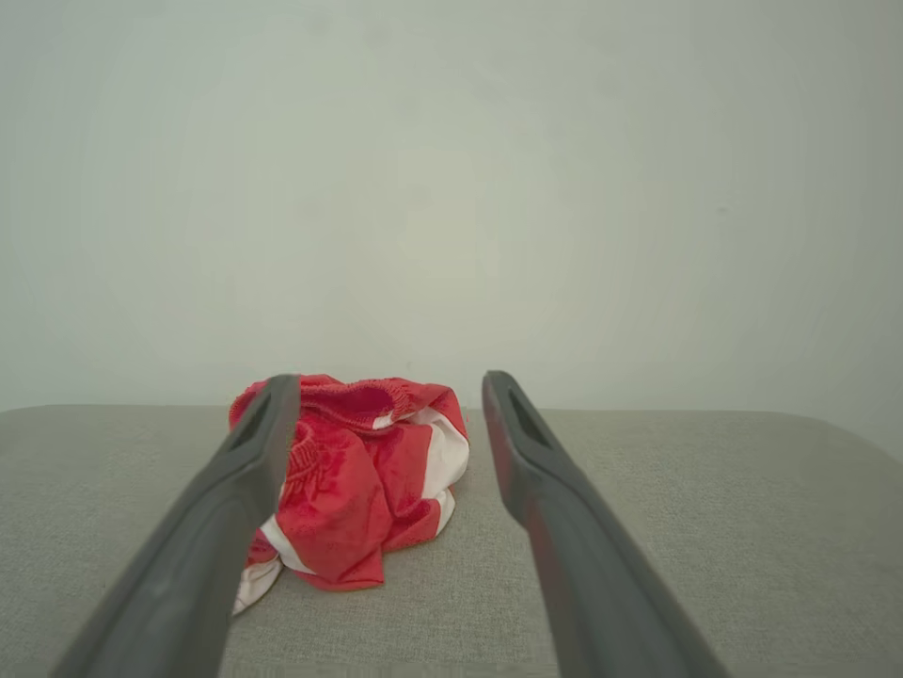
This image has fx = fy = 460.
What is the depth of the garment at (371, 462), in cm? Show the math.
Real span ≈ 14.2 cm
Opposite edges: (333, 589), (397, 379)
Apparent span = √((397 − 333)² + (589 − 379)²) = 220 px
Depth = focal length × real span / apparent span = 460 × 14.2 / 220 = 29.7 cm
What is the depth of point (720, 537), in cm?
30.6
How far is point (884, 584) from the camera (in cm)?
26.1
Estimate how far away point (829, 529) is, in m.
0.31
